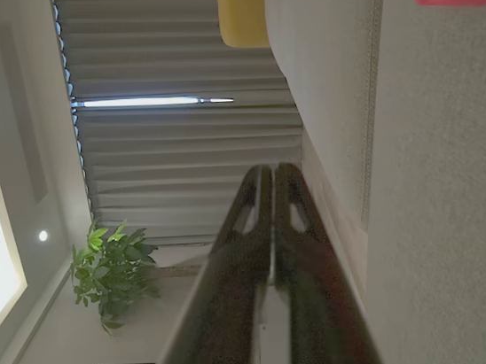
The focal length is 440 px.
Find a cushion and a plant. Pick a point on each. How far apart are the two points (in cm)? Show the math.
Cushion: at (341, 0), depth ~ 60.6 cm
Plant: at (113, 264), depth ~ 332.8 cm
Difference across the image ~ 171.0 cm
Depth difference = 332.8 - 60.6 = 272.2 cm
Total distance = sqrt(difference across the image**2 + depth difference**2) = sqrt(171.0**2 + 272.2**2) = 321.5 cm
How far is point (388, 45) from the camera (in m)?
0.353
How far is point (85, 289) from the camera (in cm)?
331.1
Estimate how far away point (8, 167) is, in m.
3.323
